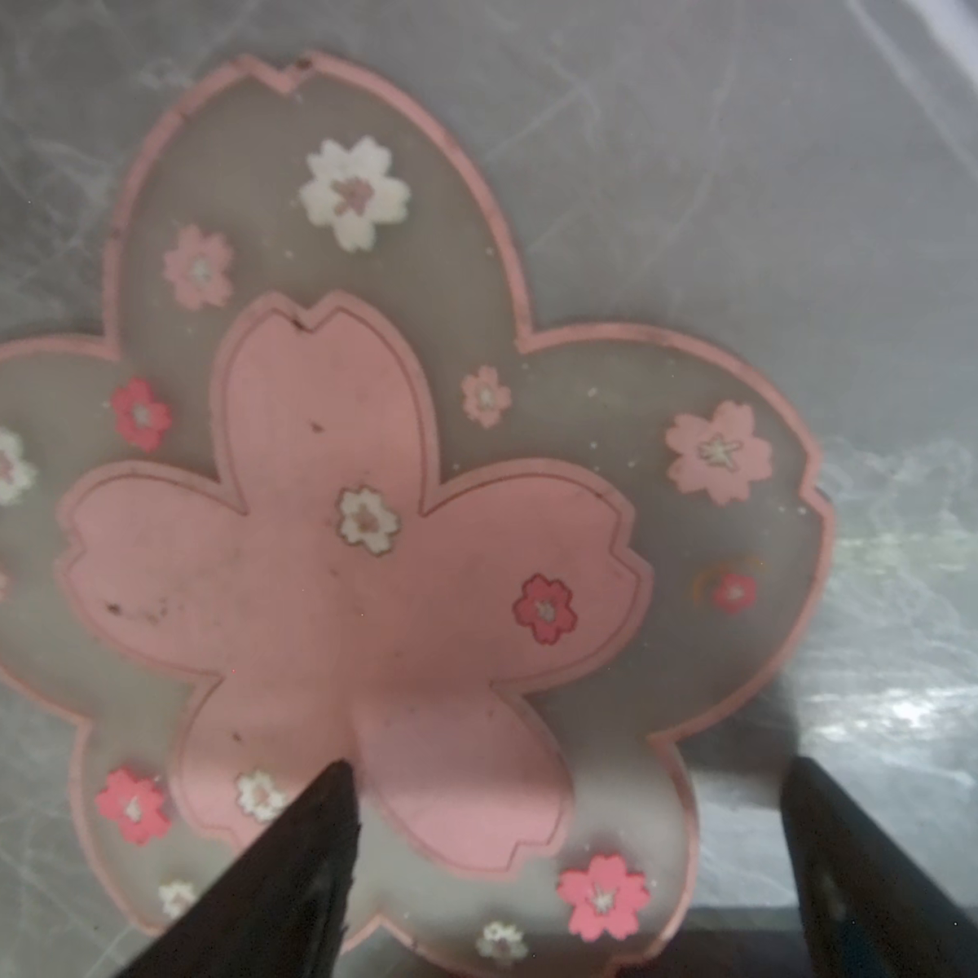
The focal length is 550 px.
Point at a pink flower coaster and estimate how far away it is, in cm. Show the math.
Pixel: (350, 524)
Edge pixels: (52, 337), (697, 846)
Span in pixels = sqrt((697 - 52)^2 + (846 - 337)^2) = 822 px
Real span ≈ 13.7 cm
Depth = focal length * real span / span in pixels = 550 * 13.7 / 822 = 9.2 cm
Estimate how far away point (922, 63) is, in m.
0.071
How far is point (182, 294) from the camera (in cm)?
8.5
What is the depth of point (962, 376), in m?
0.079
